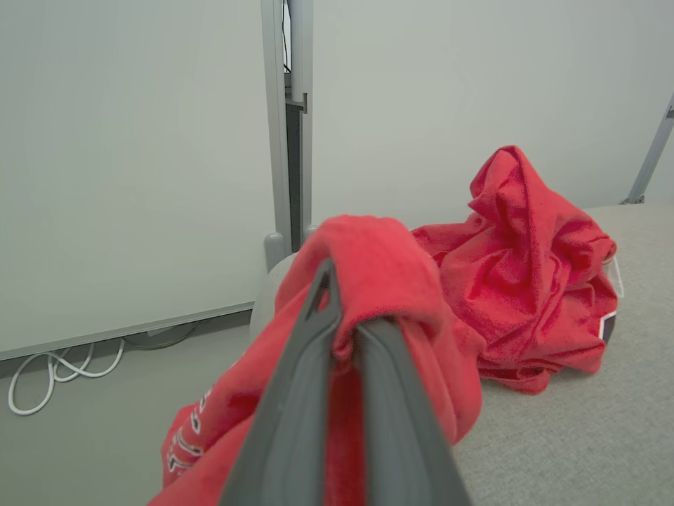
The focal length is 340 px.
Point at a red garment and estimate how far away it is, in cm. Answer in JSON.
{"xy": [528, 289], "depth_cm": 21.5}
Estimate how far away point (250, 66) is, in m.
0.532
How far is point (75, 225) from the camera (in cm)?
54.8
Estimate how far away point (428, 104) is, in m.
0.676
